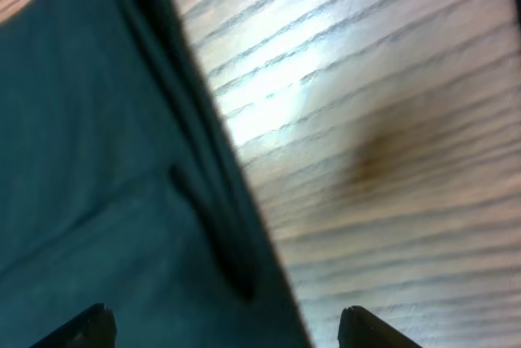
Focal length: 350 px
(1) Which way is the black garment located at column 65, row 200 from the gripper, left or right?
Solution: left
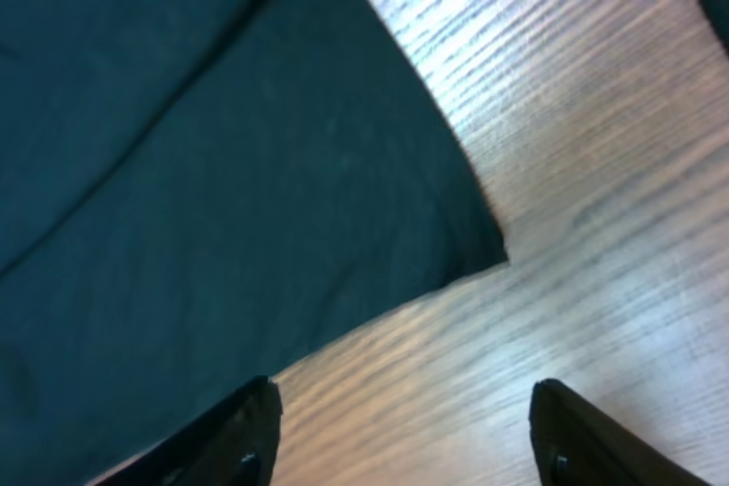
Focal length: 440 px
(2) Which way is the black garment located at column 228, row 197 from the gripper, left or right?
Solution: left
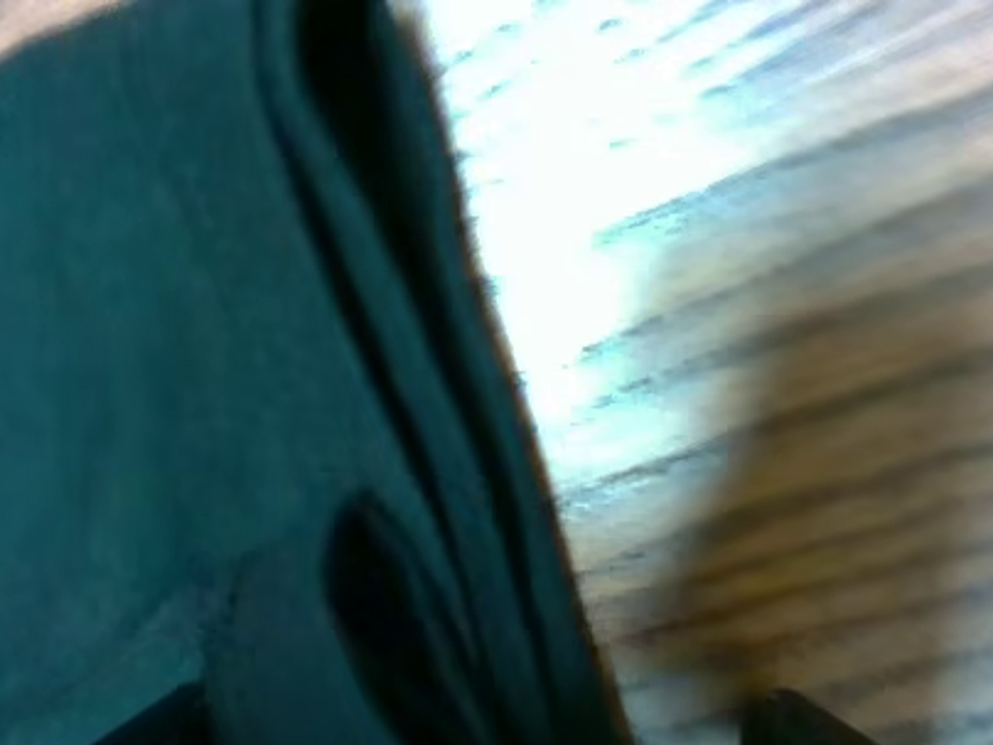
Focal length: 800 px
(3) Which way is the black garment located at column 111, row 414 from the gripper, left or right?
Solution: left
